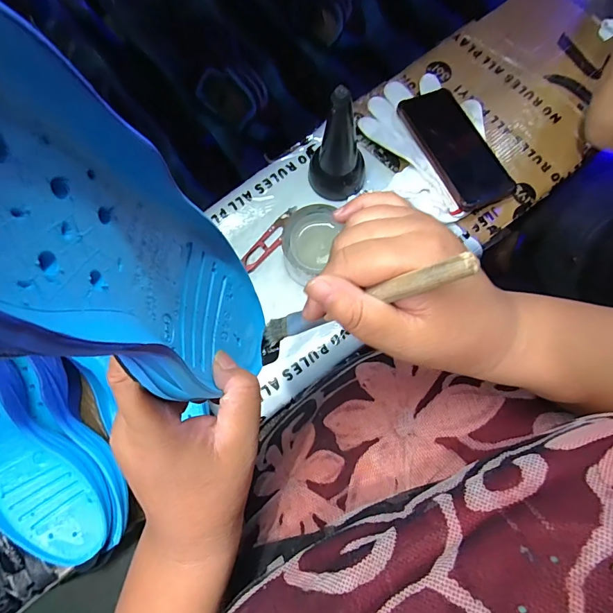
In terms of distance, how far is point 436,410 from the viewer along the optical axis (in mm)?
262

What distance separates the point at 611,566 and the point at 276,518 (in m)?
0.193

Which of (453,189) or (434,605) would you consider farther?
(453,189)

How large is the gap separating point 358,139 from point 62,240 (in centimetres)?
46.9

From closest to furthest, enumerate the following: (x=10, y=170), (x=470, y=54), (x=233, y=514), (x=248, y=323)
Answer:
(x=10, y=170) → (x=233, y=514) → (x=248, y=323) → (x=470, y=54)

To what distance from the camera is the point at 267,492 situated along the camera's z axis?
0.963 ft

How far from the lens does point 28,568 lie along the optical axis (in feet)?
1.347

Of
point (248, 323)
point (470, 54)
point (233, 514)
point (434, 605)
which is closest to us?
point (434, 605)

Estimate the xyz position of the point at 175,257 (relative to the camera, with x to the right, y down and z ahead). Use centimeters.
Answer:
(-6.3, -2.4, 19.0)

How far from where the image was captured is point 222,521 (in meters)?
0.212

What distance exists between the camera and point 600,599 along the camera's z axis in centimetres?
13.4

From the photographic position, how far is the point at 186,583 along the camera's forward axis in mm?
210

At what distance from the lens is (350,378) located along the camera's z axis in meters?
0.325

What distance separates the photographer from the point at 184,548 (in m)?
0.210

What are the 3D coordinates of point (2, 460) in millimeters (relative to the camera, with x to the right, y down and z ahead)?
(-288, 145, 373)

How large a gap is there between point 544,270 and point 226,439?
701 millimetres

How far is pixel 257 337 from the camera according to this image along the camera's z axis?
0.277 metres

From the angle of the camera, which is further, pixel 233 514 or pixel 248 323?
pixel 248 323

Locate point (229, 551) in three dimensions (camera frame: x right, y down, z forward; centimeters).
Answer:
(-4.3, 13.7, 22.0)

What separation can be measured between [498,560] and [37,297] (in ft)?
0.602

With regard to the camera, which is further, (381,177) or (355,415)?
(381,177)

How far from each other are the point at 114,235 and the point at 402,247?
125mm

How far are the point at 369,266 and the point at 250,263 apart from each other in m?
0.302
